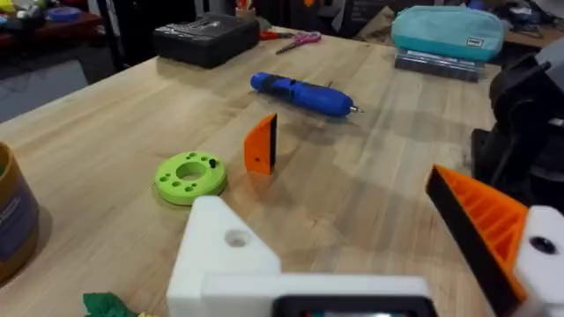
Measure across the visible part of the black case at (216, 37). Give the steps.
Physical size ~ 26.9 cm
Edge pixels: (159, 55), (259, 25)
Size in pixels = sqrt((259 - 159)**2 + (55 - 25)**2) = 104 px
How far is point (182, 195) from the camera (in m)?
0.375
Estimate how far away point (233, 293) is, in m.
0.097
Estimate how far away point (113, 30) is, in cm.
254.8
